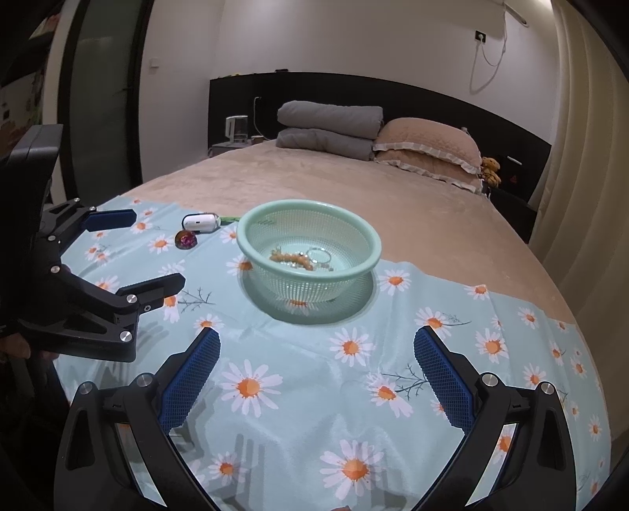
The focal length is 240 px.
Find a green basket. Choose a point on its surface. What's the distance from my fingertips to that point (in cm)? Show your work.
Where the fingertips would meet: pixel (315, 328), depth ≈ 12.9 cm
Green basket: pixel (291, 226), depth ≈ 44.0 cm
Forward = object depth − fingertip depth = 44.0 − 12.9 = 31.1 cm
Right of the fingertips ≈ -4.2 cm
Down from the fingertips ≈ -10.1 cm
Total distance = √(forward² + right² + down²) = √(31.1² + (-4.2)² + (-10.1)²) = 33.0 cm
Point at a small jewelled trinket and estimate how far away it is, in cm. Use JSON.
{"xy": [184, 240], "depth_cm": 40.6}
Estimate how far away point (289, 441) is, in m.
0.178
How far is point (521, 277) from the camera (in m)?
0.454
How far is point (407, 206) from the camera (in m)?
0.709
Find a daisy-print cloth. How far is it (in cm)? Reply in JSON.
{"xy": [309, 418], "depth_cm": 20.2}
